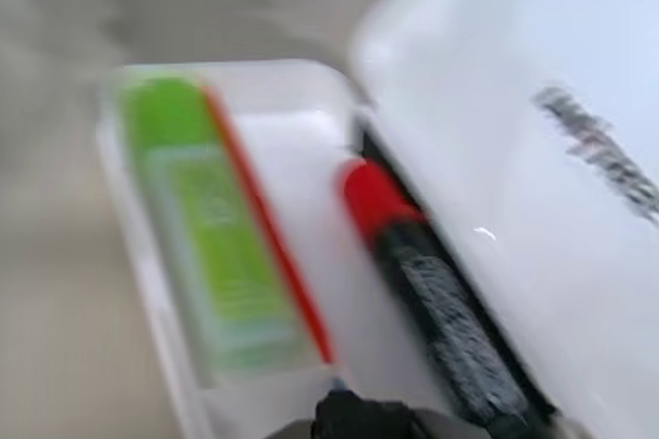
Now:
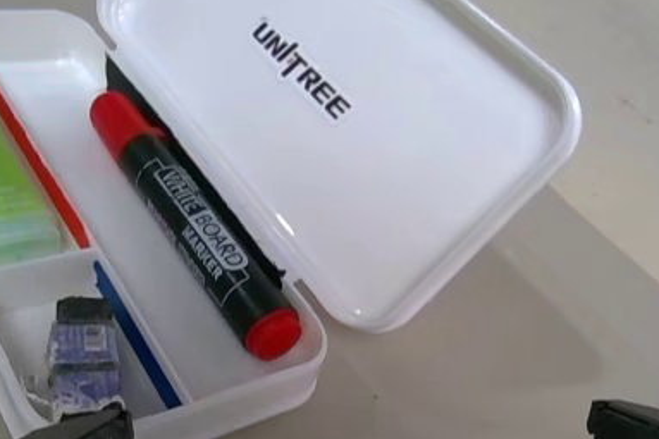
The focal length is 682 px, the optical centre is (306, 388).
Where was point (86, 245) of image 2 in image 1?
[329, 359]
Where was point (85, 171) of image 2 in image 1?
[325, 250]
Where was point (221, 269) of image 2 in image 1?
[483, 400]
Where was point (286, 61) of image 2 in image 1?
[587, 140]
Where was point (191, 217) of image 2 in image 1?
[449, 327]
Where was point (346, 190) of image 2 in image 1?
[654, 316]
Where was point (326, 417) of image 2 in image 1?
out of view
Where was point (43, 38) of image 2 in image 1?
[291, 91]
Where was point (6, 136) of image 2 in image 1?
[249, 214]
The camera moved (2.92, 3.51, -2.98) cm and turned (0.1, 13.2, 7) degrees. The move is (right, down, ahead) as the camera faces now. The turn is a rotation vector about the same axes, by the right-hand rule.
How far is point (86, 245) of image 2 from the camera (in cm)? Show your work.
In image 1: (329, 359)
Lens distortion: small
Corrected for the turn = (329, 359) rotated by (-0.1, -13.2, -7) degrees = (167, 367)
Shift in y = 367 - 245 = 122 px
Pixels from centre = 367 - 388 = -21 px
Depth = (focal length * move down - pixels from centre * move ahead) / shift = (682 * 3.51 - (-21) * (-2.98)) / 122 = (2393.82 - 62.58) / 122 = 2331.24 / 122 = 19.1 cm
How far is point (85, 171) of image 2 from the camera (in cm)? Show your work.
In image 1: (325, 250)
Lens distortion: small
Corrected for the turn = (325, 250) rotated by (-0.1, -13.2, -7) degrees = (149, 256)
Shift in y = 256 - 171 = 85 px
Pixels from centre = 256 - 388 = -132 px
Depth = (focal length * move down - pixels from centre * move ahead) / shift = (682 * 3.51 - (-132) * (-2.98)) / 85 = (2393.82 - 393.36) / 85 = 2000.46 / 85 = 23.5 cm
